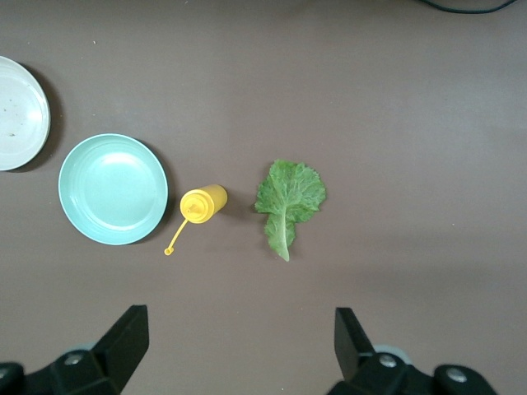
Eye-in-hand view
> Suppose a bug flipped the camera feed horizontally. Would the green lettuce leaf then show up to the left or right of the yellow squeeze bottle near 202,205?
left
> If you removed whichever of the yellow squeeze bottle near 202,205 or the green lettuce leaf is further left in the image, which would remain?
the green lettuce leaf
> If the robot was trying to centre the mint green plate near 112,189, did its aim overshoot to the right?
yes
